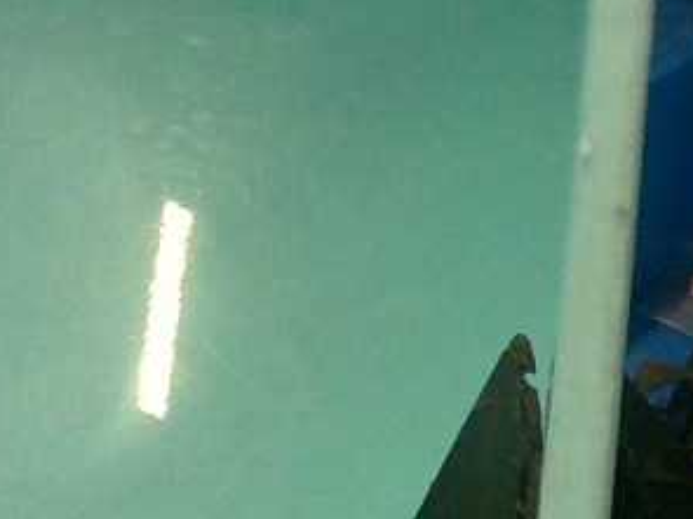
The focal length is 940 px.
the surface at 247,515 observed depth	167 millimetres
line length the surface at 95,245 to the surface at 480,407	118 millimetres
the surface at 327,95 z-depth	176 millimetres
